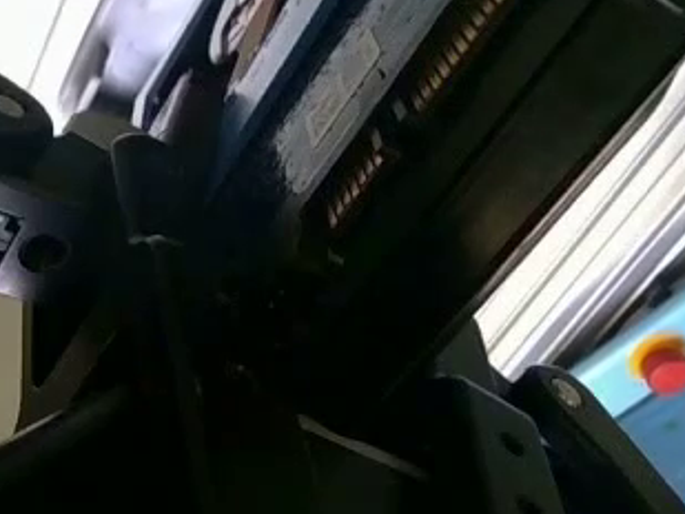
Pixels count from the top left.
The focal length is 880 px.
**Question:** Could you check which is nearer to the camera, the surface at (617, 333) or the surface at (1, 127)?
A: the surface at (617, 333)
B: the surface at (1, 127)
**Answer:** B

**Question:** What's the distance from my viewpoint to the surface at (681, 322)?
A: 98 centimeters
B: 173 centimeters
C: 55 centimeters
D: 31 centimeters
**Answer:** C

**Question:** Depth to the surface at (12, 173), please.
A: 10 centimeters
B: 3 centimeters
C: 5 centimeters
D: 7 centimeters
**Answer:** A

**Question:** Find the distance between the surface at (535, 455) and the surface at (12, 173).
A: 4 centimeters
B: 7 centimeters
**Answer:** B

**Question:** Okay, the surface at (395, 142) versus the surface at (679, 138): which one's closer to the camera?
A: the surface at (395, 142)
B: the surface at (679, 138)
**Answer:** A

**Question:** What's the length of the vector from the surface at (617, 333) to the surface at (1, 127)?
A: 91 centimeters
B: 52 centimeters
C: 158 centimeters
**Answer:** B

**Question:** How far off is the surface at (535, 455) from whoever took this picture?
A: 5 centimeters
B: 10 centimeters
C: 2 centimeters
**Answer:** B

